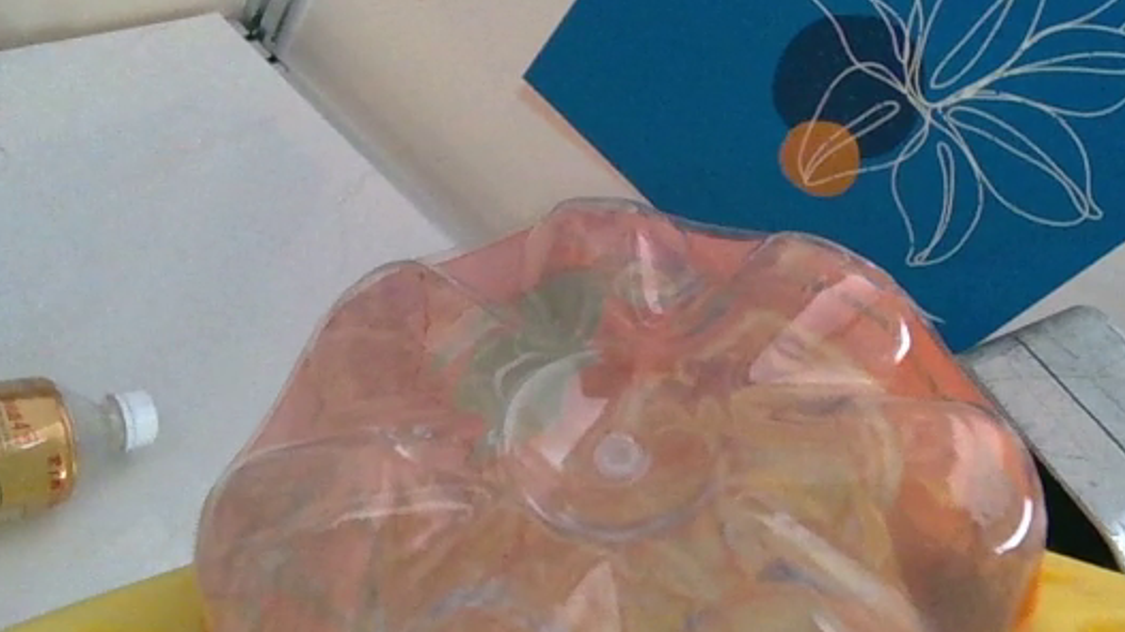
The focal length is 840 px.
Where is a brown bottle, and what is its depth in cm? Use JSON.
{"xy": [22, 447], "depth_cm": 38.5}
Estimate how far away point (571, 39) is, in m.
0.691
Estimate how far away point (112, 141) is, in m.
0.592
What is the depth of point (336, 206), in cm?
68.0
